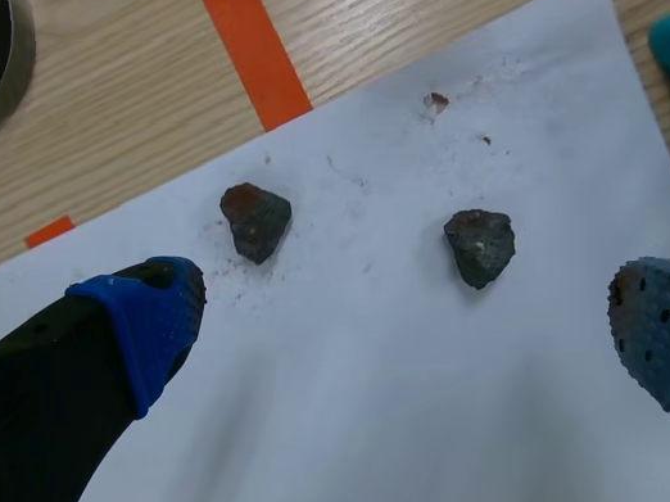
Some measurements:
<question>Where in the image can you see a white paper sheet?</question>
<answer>(371,408)</answer>
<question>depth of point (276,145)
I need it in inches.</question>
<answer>7.6 in</answer>
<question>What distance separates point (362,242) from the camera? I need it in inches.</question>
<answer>7.6 in</answer>
